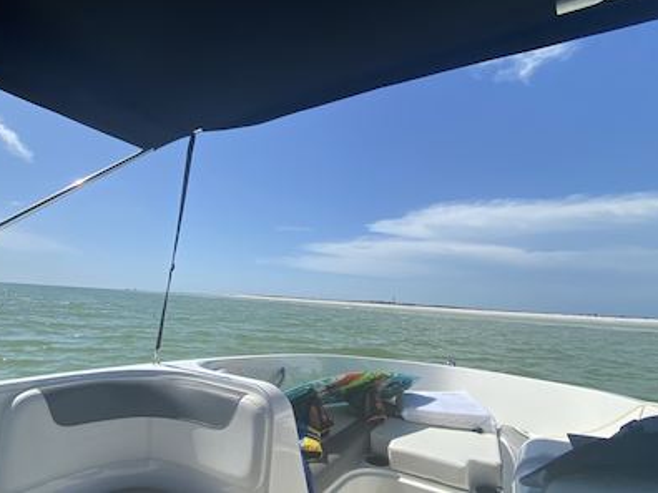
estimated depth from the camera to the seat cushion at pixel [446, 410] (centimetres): 252
